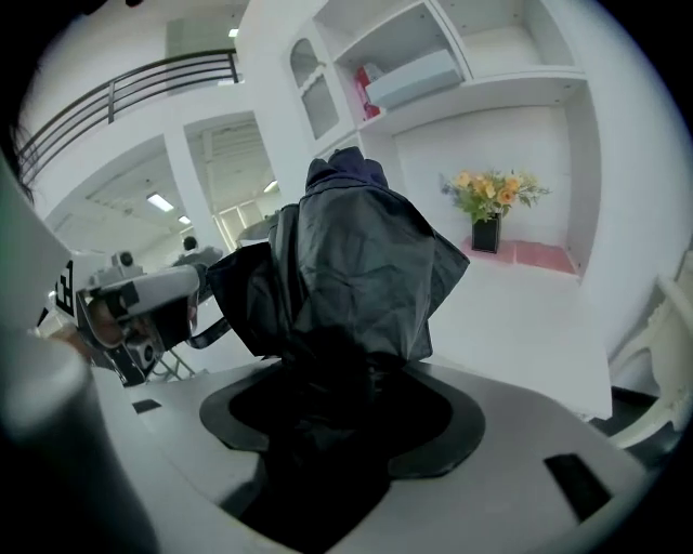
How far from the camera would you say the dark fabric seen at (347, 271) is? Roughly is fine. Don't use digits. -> seventy-eight millimetres
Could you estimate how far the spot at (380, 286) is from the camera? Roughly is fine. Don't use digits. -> eighty-one millimetres
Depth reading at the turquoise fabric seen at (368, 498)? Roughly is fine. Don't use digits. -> not visible
